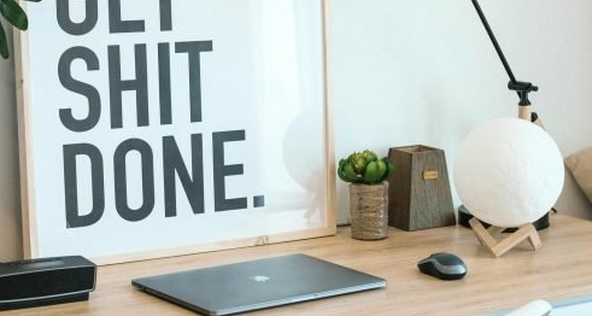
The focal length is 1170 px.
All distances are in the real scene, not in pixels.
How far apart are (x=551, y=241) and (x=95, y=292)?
0.92 metres

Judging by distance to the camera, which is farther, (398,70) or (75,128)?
(398,70)

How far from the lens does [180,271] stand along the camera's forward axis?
2.07m

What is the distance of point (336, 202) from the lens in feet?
8.02

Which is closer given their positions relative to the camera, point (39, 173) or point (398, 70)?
point (39, 173)

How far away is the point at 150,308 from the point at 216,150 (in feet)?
1.48

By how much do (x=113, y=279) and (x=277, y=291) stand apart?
0.32m

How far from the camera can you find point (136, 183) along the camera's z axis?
2.17 metres

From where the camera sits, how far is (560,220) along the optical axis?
255 cm

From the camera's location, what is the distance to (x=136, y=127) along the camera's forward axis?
7.09 feet

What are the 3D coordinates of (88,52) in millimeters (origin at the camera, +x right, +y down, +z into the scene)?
(-375, -191, 2104)

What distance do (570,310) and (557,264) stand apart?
0.13 metres

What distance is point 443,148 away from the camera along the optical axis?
2582 mm

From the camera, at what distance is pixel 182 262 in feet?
7.13

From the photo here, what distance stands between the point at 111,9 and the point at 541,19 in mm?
1052

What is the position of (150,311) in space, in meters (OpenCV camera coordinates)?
(-0.23, 0.25, 1.86)

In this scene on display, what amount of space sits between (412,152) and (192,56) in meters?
0.52

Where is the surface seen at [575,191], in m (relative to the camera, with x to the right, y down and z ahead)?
(0.66, 0.08, 2.79)

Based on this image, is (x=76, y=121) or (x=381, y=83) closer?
(x=76, y=121)

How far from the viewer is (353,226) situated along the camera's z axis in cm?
235

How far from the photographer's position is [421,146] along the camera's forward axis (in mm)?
2524
